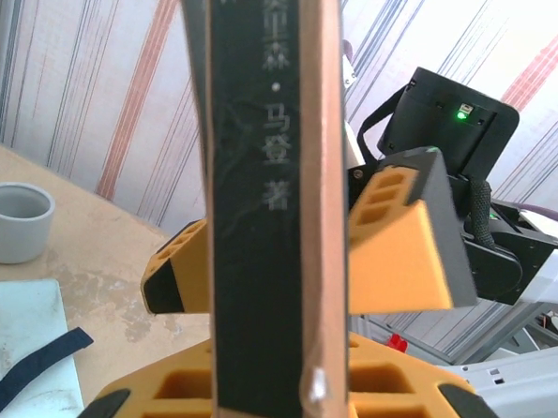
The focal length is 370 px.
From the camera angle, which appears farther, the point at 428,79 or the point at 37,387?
the point at 37,387

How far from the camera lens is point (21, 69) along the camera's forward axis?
63.0 centimetres

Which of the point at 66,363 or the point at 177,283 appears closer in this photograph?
the point at 177,283

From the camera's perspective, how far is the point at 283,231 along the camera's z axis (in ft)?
0.152

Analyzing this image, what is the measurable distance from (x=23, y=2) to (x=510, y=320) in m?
0.987

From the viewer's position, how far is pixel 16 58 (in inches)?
24.52

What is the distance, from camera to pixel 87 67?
24.07 inches

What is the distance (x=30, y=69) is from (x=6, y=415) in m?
0.563

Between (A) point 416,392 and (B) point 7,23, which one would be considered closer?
(A) point 416,392

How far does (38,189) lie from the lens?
46.3 centimetres

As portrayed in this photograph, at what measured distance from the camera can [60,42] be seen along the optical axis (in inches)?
23.66

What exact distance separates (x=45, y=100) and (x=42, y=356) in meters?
0.488

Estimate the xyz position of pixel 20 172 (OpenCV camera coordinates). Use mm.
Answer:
(-417, -58, 584)

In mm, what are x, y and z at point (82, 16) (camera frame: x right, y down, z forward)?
(-311, -306, 578)

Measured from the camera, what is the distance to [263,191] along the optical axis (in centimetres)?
4.7

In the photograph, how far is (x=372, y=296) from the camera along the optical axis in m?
0.092

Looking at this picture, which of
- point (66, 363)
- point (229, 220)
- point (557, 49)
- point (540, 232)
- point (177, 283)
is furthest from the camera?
point (557, 49)

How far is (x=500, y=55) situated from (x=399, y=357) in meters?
0.593

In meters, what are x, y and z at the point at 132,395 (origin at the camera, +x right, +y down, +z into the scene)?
(-0.025, 0.032, 0.062)

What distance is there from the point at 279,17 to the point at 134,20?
2.066 feet

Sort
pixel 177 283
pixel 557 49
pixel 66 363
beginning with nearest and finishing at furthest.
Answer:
1. pixel 177 283
2. pixel 66 363
3. pixel 557 49

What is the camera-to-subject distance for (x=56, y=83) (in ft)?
2.072
